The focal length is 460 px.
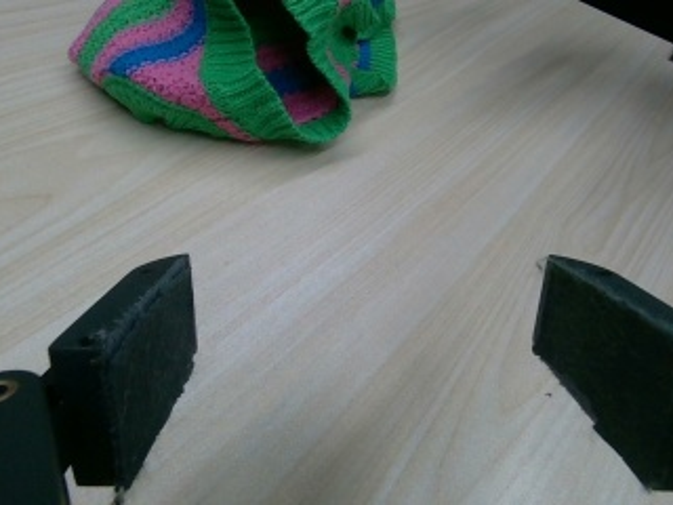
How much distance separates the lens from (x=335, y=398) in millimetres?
139

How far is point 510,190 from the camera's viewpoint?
0.219 m

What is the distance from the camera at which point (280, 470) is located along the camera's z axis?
0.124 meters

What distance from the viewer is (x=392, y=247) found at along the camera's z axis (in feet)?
0.598

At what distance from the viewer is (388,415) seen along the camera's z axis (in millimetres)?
139

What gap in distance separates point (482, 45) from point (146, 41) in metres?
0.227

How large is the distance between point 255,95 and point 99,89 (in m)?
0.084

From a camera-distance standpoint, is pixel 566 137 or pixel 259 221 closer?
pixel 259 221

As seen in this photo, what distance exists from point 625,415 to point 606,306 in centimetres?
1.7

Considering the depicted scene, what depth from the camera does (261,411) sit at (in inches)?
5.23

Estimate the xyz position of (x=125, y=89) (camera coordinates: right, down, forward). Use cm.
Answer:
(-8.8, -6.8, 18.5)

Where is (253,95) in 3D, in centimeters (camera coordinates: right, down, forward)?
(-3.3, -6.3, 18.1)

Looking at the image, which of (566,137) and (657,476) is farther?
(566,137)

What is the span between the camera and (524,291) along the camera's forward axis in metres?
0.181

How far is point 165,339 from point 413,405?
0.089 meters

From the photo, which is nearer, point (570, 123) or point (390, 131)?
point (390, 131)

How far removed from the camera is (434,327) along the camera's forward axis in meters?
0.162
